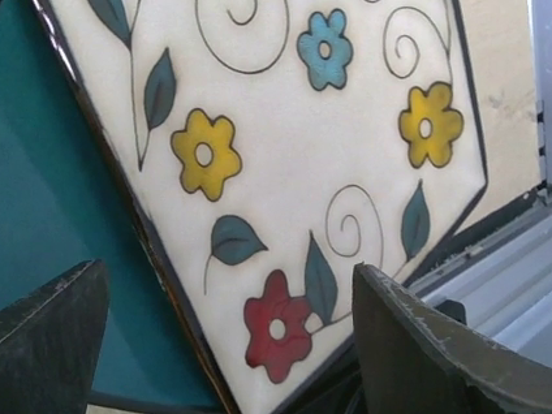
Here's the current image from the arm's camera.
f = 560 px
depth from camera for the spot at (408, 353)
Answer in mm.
97 mm

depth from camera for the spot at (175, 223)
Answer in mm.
193 mm

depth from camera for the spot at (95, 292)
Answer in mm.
137 mm

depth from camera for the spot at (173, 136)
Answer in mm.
194 mm

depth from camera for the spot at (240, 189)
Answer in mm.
220 mm

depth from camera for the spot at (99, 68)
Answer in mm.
169 mm

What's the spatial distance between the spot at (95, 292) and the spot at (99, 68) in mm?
72 mm

